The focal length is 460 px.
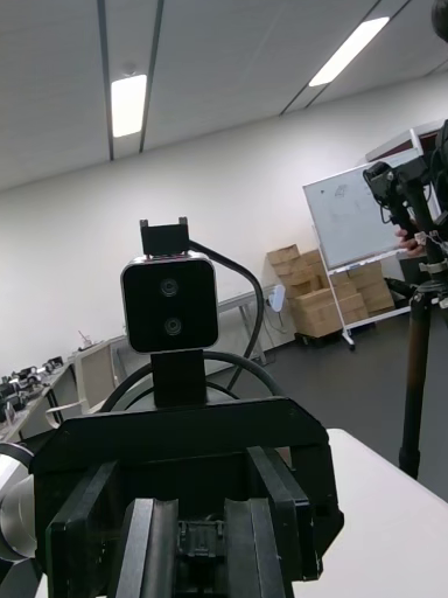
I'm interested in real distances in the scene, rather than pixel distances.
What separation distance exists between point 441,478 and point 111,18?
125.03 inches

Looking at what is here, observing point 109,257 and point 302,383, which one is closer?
point 302,383

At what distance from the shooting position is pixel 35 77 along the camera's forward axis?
320.8 cm

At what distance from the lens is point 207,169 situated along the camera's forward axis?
5.54 meters

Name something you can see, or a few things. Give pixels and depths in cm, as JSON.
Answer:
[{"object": "plug", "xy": [201, 550], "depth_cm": 8.9}]

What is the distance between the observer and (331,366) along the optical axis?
170.52 inches

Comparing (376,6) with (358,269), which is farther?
(358,269)

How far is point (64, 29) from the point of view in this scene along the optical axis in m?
2.78

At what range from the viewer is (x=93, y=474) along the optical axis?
160 millimetres

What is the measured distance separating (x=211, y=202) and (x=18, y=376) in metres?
2.88

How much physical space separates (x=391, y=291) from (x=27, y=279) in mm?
4118

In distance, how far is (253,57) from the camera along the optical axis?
3.95 meters

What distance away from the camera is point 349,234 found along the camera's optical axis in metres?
4.80

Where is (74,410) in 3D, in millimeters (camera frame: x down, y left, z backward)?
(746, 1005, -3047)

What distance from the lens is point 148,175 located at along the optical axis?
5.44 meters

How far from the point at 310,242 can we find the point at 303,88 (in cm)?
174.5

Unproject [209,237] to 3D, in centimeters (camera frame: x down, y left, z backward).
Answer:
(-73.1, 17.6, -544.5)

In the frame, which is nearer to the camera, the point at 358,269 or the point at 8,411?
the point at 8,411
